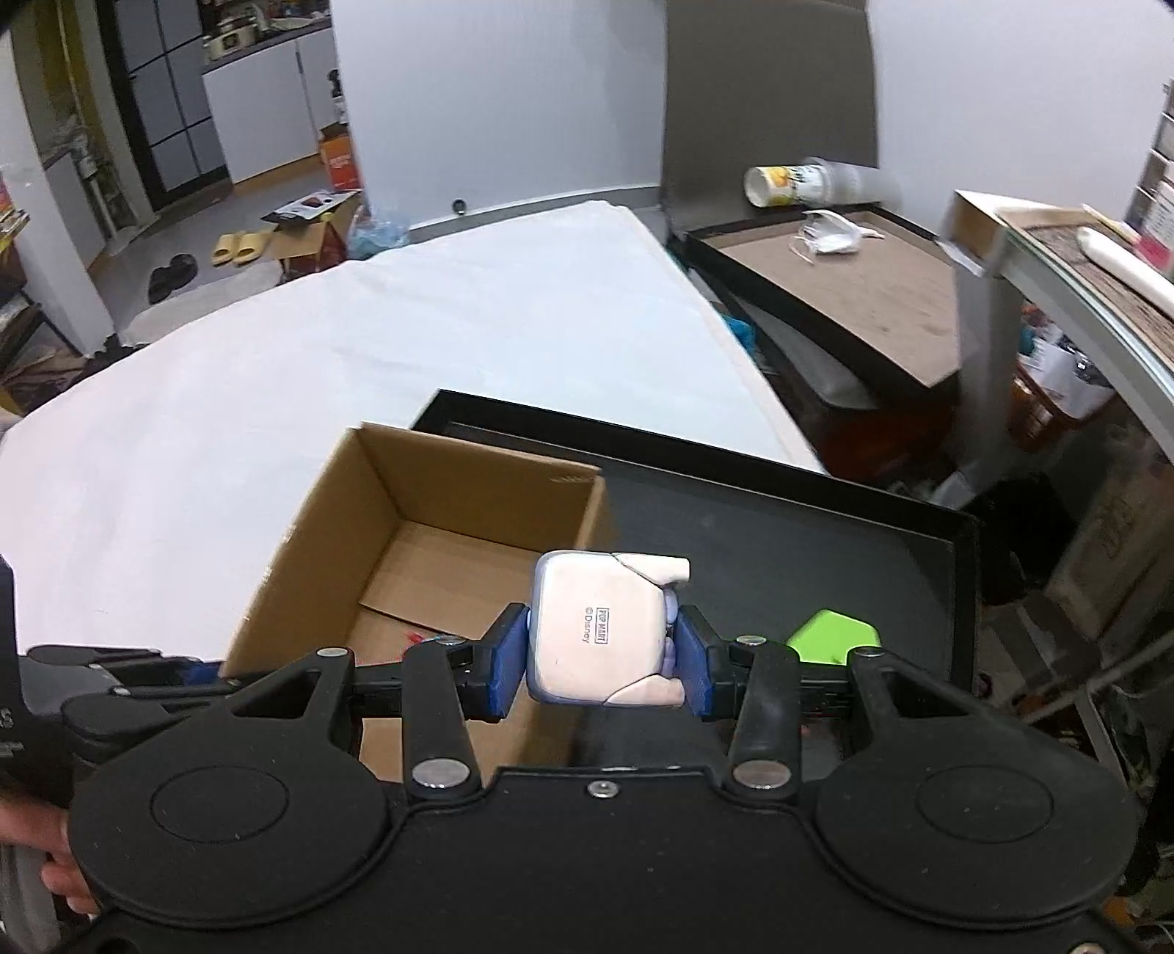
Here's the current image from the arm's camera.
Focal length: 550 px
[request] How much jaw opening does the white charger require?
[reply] 32 mm
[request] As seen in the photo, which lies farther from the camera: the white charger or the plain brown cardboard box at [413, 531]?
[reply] The plain brown cardboard box
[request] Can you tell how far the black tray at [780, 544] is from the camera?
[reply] 343 mm
